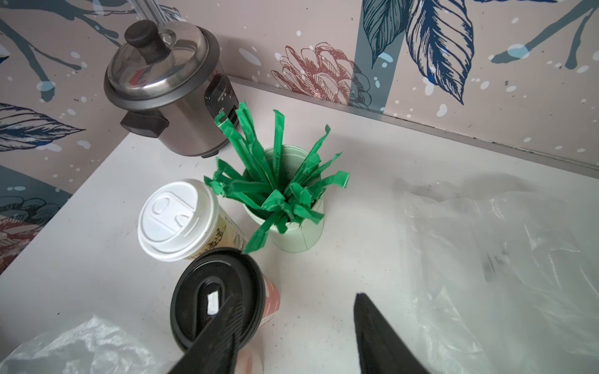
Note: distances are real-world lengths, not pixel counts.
The segment joining point (308, 292) and point (237, 20) has a length of 56.5cm.
The camera sees point (428, 111) at a depth of 46.1cm.
The camera sees point (545, 288) at a depth of 28.6cm.
Seen from the camera, point (312, 302) lies at a depth of 33.7cm.
Measured from the camera, point (237, 20) is 48.9cm away.
The direct distance between point (428, 111) and point (545, 288) works out to 33.6cm.
Compared with point (246, 201), point (308, 292) is farther from the lens by 10.0cm.
Point (96, 97) sits 52.7cm from the camera.
